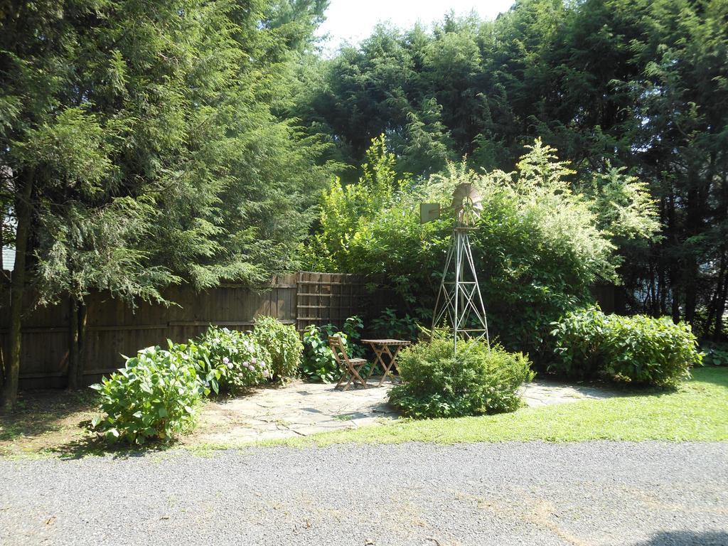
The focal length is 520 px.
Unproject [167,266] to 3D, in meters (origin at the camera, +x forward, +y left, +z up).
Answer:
(6.63, 2.50, 0.09)

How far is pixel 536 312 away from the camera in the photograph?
8.80 metres

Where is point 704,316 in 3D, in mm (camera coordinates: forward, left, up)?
(12531, -8210, -1036)

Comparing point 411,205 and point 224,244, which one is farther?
point 411,205

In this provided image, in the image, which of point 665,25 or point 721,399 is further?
point 665,25

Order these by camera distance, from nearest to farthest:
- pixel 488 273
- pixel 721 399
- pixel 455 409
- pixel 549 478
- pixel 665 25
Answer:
pixel 549 478
pixel 455 409
pixel 721 399
pixel 488 273
pixel 665 25

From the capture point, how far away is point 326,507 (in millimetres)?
3254

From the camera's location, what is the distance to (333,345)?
7414 mm

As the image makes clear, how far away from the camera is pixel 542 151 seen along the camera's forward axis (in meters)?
10.8

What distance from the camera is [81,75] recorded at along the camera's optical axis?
18.7 feet

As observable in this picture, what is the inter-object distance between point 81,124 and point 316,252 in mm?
6698

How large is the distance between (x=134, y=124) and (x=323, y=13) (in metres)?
12.7

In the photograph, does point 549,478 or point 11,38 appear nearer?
point 549,478

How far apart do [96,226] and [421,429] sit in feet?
13.1

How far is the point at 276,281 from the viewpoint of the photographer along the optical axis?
8.76 meters

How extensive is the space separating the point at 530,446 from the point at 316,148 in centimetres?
807

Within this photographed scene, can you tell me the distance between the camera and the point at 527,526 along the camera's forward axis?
3.04 metres

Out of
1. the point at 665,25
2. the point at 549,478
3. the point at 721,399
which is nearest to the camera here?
the point at 549,478

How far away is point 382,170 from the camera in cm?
1238

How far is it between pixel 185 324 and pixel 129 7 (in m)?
4.22

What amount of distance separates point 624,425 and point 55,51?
23.6 ft

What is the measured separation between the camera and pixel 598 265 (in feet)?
31.0

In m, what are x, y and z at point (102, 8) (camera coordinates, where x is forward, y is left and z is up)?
(5.87, 2.95, 2.99)
